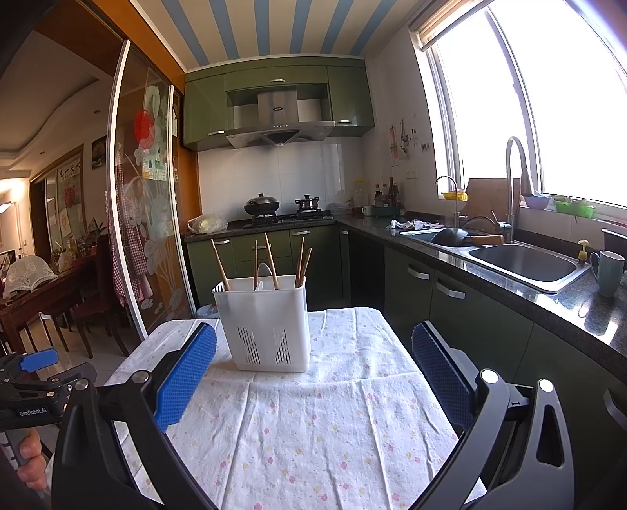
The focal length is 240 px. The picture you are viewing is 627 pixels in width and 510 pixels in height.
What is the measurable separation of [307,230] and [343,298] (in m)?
0.687

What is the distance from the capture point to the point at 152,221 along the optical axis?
1345mm

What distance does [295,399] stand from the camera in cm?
32.0

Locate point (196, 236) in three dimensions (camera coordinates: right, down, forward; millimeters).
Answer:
(-946, -187, 1837)

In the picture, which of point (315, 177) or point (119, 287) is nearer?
point (119, 287)

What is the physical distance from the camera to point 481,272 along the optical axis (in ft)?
1.669

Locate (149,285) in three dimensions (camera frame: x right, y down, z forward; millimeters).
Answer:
(-998, 163, 1243)

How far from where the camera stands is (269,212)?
82.11 inches

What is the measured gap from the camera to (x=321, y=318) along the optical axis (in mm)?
571

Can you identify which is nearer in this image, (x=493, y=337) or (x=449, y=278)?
(x=493, y=337)

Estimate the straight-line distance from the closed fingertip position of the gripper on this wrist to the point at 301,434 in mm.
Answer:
230

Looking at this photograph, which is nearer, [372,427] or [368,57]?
[372,427]

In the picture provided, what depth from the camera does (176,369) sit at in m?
0.074

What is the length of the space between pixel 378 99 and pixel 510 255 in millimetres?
1854

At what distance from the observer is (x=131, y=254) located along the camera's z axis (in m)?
1.070

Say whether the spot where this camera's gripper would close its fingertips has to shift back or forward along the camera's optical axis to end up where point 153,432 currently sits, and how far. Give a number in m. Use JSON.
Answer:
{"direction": "back", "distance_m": 0.086}

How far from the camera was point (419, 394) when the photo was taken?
295 millimetres

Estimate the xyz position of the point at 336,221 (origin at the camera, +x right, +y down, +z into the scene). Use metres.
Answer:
(0.202, -0.307, 1.939)

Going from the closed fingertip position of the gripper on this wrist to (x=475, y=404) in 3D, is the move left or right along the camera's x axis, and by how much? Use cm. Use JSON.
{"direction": "right", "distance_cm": 5.2}

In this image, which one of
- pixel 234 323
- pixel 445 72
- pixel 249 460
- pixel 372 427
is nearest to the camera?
pixel 249 460

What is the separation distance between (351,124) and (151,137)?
5.526 ft

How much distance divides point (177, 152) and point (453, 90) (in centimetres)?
225.4

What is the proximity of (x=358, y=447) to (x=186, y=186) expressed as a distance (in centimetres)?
230.7

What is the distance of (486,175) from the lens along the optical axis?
1.099 m

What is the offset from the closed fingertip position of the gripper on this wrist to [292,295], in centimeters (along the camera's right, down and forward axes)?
(-2.9, 1.6, 21.2)

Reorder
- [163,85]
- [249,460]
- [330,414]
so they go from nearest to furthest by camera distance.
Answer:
1. [249,460]
2. [330,414]
3. [163,85]

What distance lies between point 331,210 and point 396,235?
1458 mm
